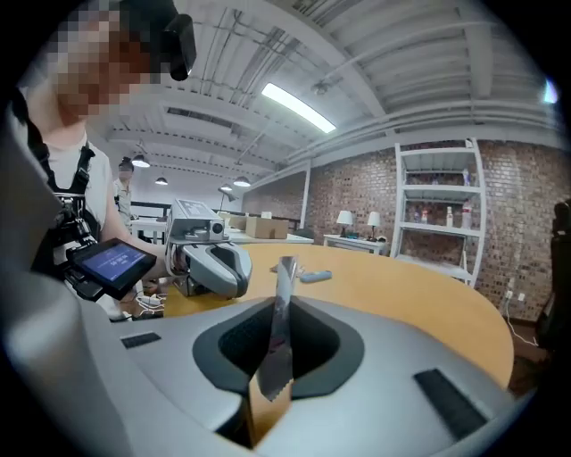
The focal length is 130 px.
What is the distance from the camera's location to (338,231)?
2.626 metres

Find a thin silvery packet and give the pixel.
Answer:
(278, 331)

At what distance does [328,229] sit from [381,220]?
1.113 m

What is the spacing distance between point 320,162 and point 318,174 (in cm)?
32.8

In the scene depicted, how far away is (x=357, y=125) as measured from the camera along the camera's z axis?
1763mm

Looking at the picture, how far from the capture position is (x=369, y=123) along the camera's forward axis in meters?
1.574

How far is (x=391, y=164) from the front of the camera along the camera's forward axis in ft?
5.785

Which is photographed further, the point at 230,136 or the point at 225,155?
the point at 225,155

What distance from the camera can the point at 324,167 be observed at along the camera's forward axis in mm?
3015

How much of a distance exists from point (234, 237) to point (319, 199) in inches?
107.74

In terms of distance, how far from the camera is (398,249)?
1.566 m

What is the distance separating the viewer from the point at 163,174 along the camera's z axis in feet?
13.618

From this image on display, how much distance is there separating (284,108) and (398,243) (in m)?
2.956

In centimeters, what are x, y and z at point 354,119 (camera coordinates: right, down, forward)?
(143.2, -205.9, 195.3)

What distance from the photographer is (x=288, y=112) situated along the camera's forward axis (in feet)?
6.941

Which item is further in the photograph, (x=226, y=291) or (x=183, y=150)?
(x=183, y=150)

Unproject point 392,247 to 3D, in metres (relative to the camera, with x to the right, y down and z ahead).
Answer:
(1.264, 0.219, 1.247)

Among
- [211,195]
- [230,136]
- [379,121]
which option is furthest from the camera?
[211,195]
